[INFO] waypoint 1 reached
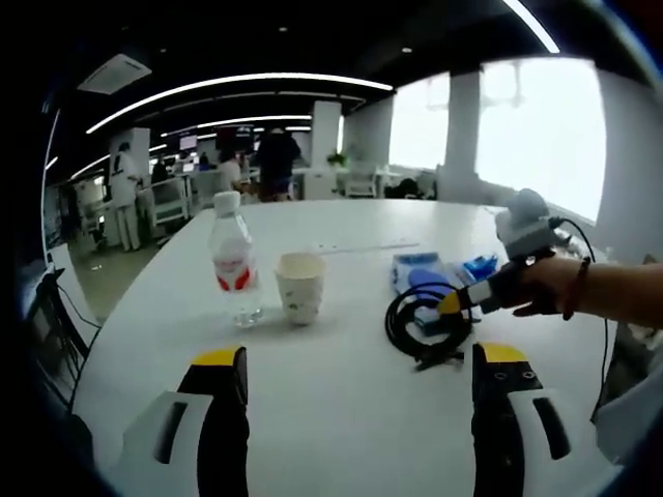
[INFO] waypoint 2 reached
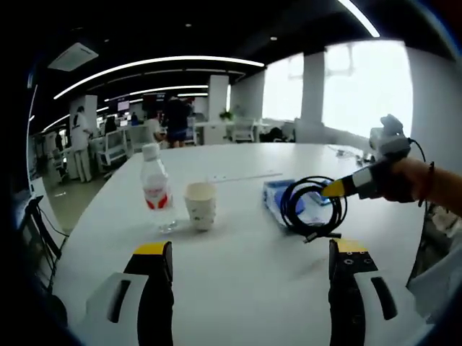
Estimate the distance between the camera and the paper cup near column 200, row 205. About 258 millimetres.
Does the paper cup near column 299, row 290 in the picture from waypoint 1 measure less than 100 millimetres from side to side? Yes.
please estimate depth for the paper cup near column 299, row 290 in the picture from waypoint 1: About 252 millimetres.
